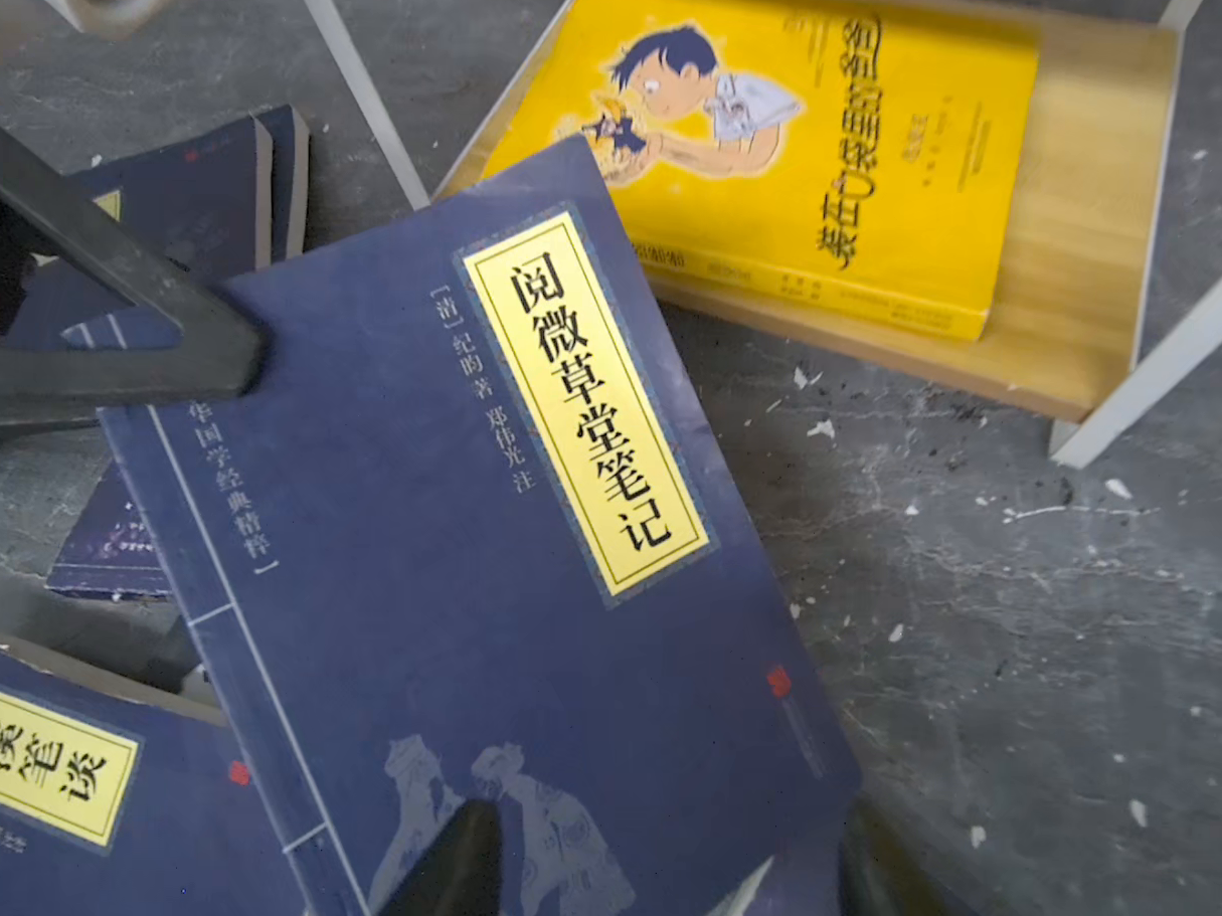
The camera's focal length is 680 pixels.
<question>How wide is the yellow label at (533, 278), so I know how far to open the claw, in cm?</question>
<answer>About 3.0 centimeters</answer>
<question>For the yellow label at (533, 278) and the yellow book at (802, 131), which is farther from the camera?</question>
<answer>The yellow book</answer>
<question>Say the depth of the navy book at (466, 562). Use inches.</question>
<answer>About 6.6 inches</answer>
